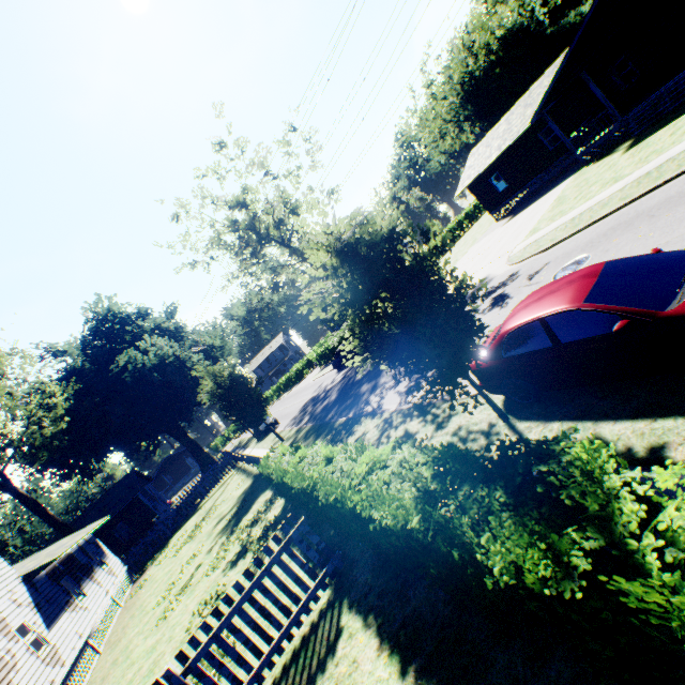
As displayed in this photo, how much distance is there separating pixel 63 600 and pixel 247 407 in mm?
12231

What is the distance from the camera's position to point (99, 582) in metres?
19.7

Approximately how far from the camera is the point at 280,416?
37125 mm

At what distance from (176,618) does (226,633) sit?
5.13 meters

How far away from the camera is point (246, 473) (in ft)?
81.1

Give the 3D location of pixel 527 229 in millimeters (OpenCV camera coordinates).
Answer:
(10781, -6594, 20000)

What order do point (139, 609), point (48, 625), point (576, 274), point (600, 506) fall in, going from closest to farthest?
point (600, 506), point (576, 274), point (48, 625), point (139, 609)

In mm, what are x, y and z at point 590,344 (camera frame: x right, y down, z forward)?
(3693, 24, 5105)

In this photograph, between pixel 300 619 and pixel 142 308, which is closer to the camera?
pixel 300 619

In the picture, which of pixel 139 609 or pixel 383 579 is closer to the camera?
pixel 383 579

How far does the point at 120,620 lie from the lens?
58.3ft

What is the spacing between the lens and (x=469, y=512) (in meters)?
3.20

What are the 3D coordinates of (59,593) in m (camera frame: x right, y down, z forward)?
(-13.42, 11.90, 16.23)

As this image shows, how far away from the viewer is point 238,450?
1652 inches

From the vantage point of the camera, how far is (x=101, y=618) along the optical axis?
17438 mm

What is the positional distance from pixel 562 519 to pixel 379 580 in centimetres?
452

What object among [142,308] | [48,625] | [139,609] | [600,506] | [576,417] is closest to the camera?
[600,506]

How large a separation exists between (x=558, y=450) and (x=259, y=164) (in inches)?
1323

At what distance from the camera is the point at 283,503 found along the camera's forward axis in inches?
522

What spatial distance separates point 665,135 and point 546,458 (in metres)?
19.3

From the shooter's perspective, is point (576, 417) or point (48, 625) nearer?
point (576, 417)

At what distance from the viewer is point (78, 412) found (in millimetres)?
35156

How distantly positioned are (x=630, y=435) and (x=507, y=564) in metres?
3.22
